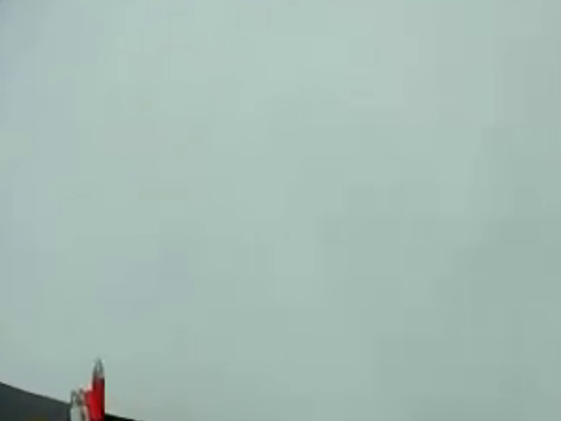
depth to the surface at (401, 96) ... 0.546m
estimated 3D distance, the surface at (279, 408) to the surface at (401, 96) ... 0.468m
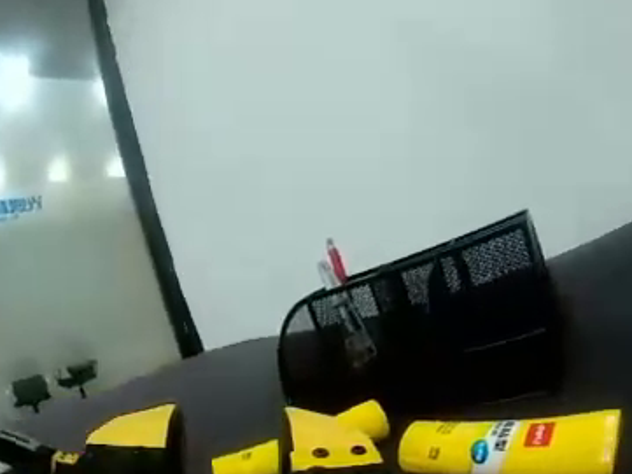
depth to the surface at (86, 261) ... 0.853m
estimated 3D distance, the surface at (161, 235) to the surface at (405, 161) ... 0.734m
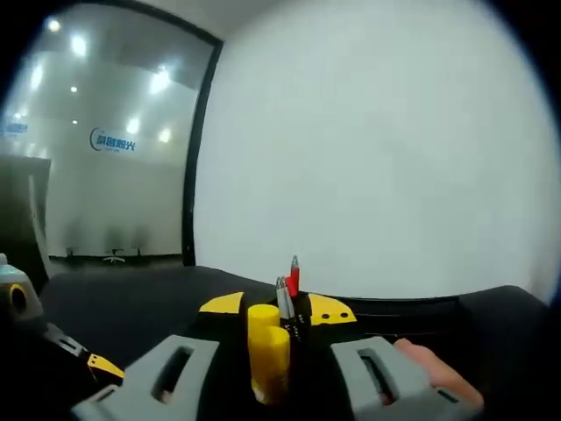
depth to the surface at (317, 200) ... 0.496m
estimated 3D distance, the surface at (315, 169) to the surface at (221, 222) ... 0.425m
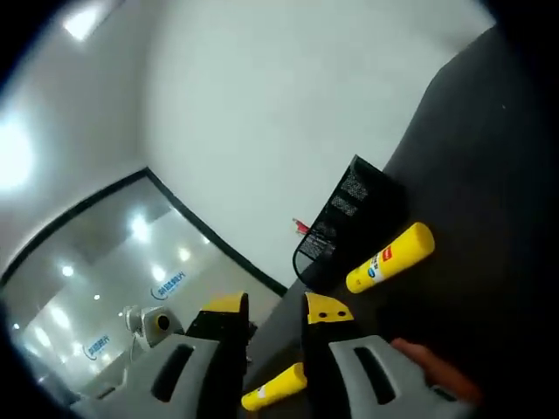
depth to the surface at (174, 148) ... 1.028m
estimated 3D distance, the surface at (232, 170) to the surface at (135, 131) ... 1.216m
